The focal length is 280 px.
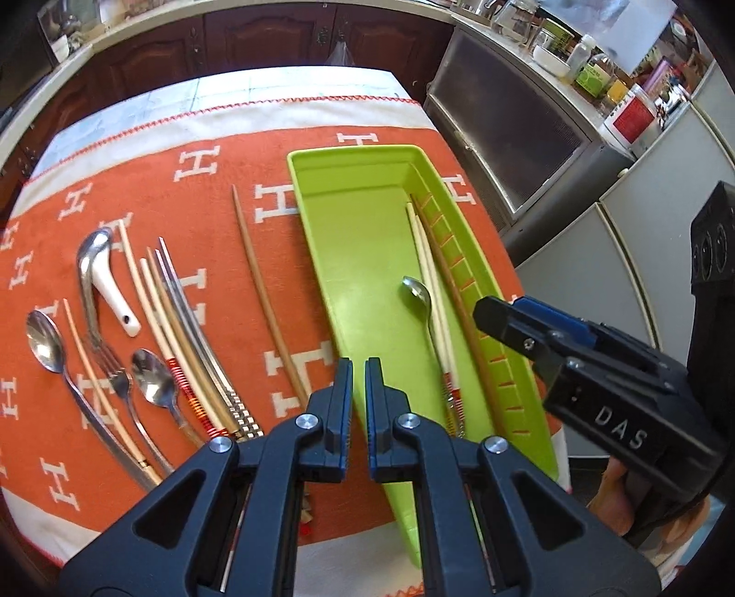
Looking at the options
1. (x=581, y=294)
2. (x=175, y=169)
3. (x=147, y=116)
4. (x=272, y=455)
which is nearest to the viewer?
(x=272, y=455)

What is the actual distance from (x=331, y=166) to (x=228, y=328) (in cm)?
15.0

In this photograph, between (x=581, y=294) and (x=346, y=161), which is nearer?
(x=346, y=161)

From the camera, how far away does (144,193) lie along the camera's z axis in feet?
0.683

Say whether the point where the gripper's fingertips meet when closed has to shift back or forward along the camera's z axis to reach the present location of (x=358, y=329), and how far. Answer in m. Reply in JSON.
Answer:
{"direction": "forward", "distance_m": 0.068}

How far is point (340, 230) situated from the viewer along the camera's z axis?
229 mm

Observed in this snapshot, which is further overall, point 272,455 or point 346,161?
point 346,161

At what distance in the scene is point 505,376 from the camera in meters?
0.181

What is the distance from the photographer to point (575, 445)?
1.509 ft

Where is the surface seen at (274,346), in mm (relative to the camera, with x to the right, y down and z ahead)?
(-59, 39, 183)

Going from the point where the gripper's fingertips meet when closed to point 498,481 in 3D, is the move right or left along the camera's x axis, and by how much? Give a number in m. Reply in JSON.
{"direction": "right", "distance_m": 0.034}

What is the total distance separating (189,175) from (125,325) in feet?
0.508

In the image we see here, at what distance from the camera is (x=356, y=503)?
0.150 meters

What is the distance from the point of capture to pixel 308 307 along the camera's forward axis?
19.9 centimetres

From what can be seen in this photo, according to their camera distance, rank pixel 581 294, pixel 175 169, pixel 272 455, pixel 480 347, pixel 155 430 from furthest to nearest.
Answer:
pixel 581 294 > pixel 175 169 > pixel 480 347 > pixel 155 430 > pixel 272 455

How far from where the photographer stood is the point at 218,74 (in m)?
0.565

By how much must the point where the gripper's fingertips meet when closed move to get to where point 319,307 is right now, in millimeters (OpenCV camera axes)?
(-29, -21, 70)

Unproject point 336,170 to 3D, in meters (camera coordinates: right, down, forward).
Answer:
(-0.020, -0.099, 0.222)

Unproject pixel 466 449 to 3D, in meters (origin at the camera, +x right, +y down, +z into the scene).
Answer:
(0.031, 0.047, 0.069)

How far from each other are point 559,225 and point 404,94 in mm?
490

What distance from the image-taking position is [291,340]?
0.188m

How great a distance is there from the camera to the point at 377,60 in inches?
27.09

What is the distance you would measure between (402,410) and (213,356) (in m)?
0.140

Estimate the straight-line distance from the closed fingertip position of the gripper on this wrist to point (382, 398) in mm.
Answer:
40

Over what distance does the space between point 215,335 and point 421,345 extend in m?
0.149

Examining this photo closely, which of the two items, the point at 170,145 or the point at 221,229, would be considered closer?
the point at 221,229

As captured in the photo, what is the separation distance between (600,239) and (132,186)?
753mm
